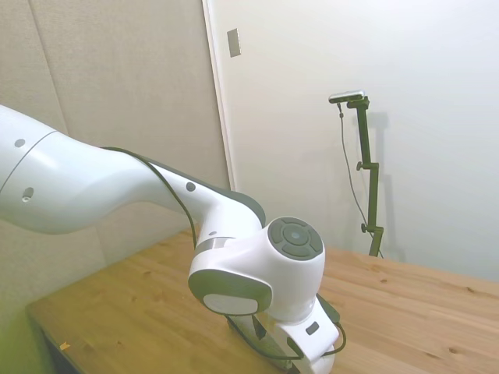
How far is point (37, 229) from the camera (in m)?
0.321
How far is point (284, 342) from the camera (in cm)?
49.4
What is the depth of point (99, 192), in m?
0.331
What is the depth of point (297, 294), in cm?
38.8
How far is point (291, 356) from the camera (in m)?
0.492
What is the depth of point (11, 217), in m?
0.307
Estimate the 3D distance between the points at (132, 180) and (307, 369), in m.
0.378
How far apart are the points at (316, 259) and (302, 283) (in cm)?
3.6
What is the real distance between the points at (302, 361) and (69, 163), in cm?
42.4
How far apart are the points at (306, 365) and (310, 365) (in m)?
0.036
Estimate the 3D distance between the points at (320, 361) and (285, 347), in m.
0.078
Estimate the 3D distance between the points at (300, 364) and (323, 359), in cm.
5.6
